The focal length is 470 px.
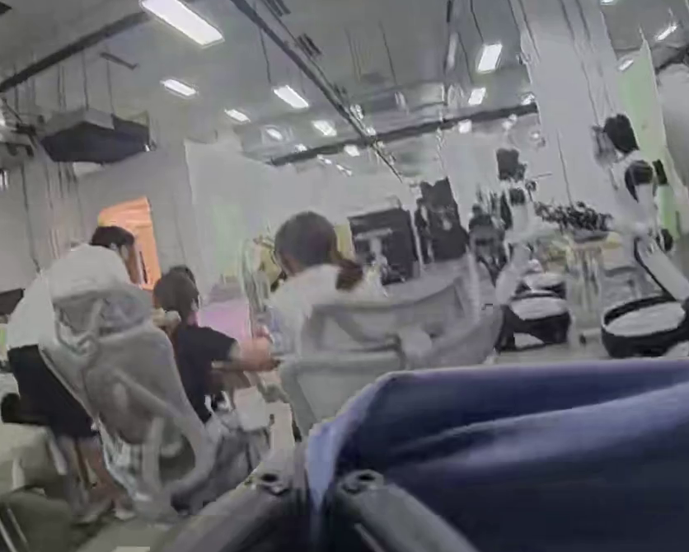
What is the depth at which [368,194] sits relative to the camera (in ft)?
25.04

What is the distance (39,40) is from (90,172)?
2413 mm

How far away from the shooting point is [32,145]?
5.77 meters

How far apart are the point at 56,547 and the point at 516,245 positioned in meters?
3.54

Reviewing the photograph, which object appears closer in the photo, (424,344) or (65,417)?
(424,344)

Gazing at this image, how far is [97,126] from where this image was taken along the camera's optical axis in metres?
5.51

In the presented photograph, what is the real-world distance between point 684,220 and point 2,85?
21.963ft

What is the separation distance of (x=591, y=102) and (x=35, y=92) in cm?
770.0

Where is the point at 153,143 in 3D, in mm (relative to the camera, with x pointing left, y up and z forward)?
(2980, 2077, 6751)

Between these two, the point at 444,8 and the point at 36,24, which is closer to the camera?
the point at 36,24

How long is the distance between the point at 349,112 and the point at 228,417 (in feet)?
22.63

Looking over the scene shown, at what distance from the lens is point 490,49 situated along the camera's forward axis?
6.23 m

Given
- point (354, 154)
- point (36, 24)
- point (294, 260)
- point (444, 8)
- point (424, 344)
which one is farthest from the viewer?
point (354, 154)

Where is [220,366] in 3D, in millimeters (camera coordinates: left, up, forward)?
(435, -324, 1603)

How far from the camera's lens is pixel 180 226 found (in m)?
6.51

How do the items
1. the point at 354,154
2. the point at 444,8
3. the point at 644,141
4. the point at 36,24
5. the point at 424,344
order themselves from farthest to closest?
the point at 354,154 → the point at 444,8 → the point at 36,24 → the point at 644,141 → the point at 424,344

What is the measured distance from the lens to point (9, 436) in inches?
63.41

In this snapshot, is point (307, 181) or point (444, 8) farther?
point (307, 181)

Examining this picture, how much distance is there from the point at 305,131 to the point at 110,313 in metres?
6.90

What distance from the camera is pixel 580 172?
5.04 meters

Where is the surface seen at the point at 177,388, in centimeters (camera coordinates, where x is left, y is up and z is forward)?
(48.2, -33.2, 128.9)

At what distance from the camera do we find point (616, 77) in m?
4.72

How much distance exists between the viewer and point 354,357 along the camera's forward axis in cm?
89.2
